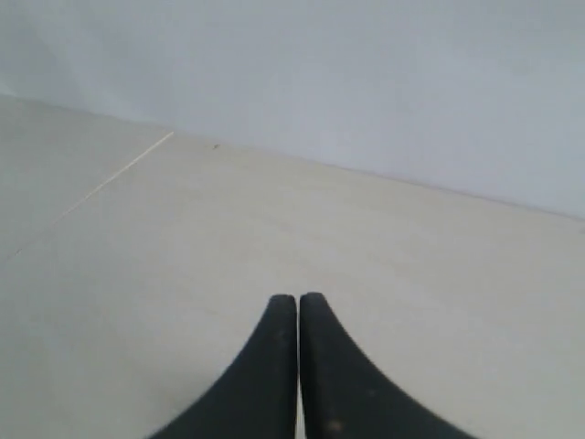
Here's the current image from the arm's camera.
By my estimate, the spot at pixel column 210, row 302 is 42 cm from the camera.
As the crow flies, the spot at pixel column 210, row 302 to the spot at pixel column 449, row 122 is 27 cm.
Between the spot at pixel column 265, row 239 and the spot at pixel column 570, row 213, the object deeper in the scene is the spot at pixel column 265, row 239.
In this photo, of the spot at pixel column 236, row 165 and the spot at pixel column 320, row 210, the more distant one is the spot at pixel column 236, row 165.
